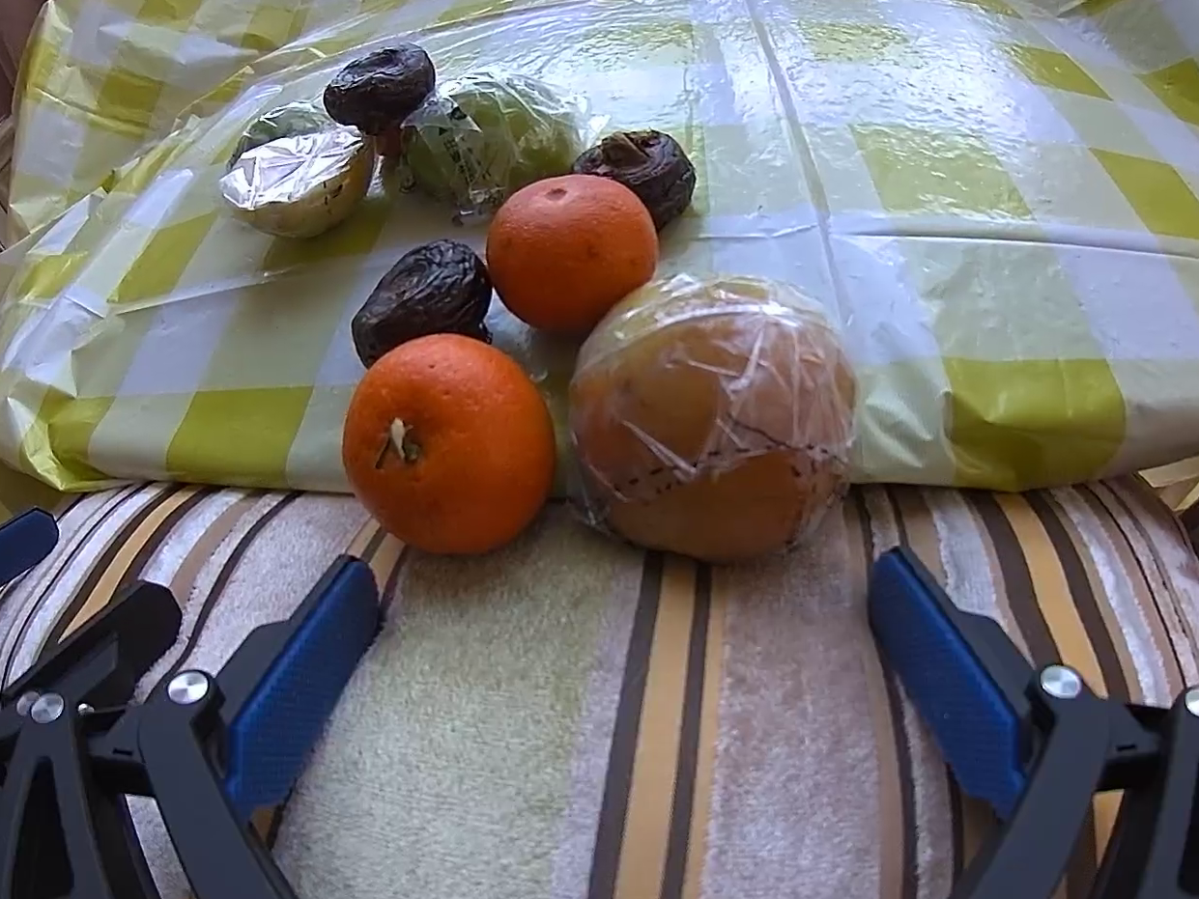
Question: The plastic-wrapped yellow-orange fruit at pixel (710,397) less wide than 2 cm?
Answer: Nope

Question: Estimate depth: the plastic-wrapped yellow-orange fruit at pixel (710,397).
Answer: 102 mm

